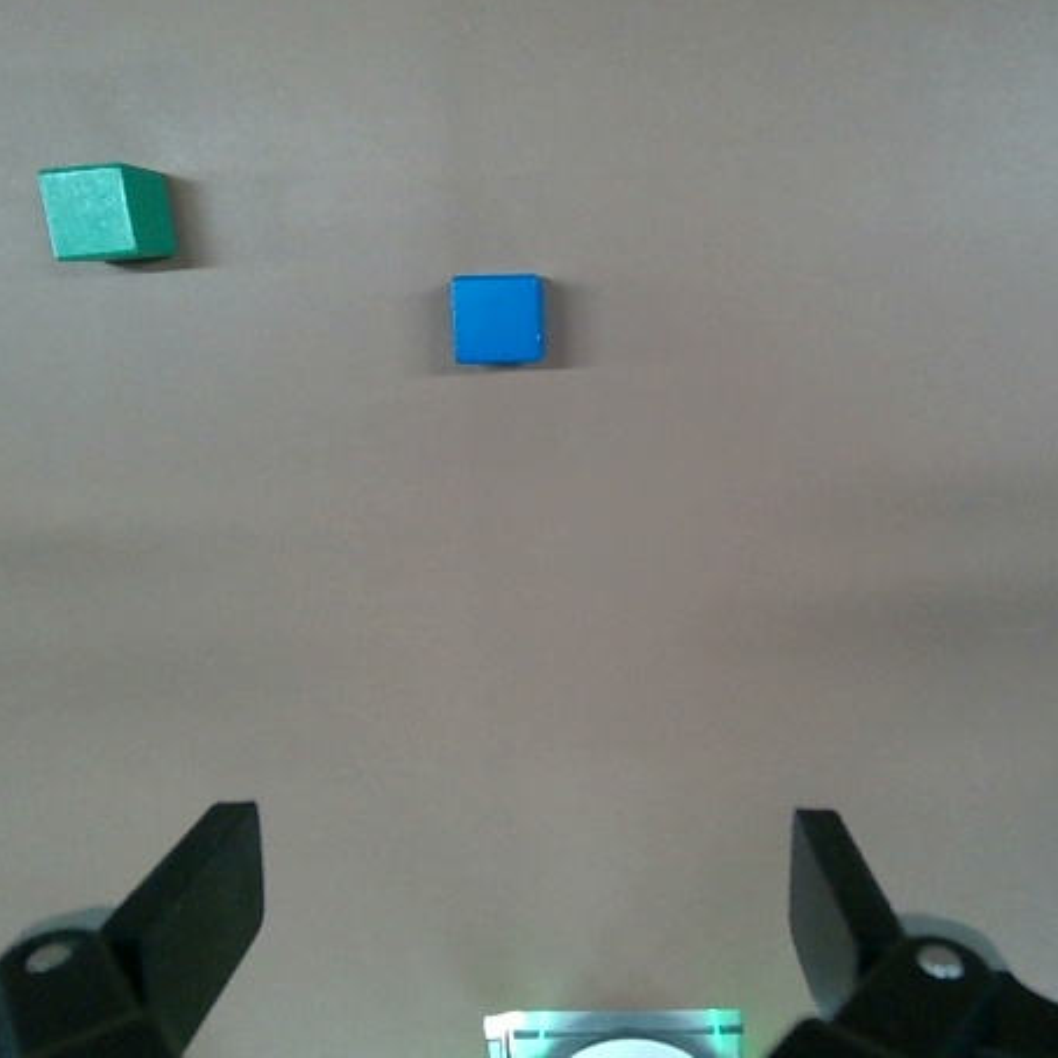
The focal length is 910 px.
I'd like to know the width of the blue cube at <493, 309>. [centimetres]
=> 5.0cm, roughly.
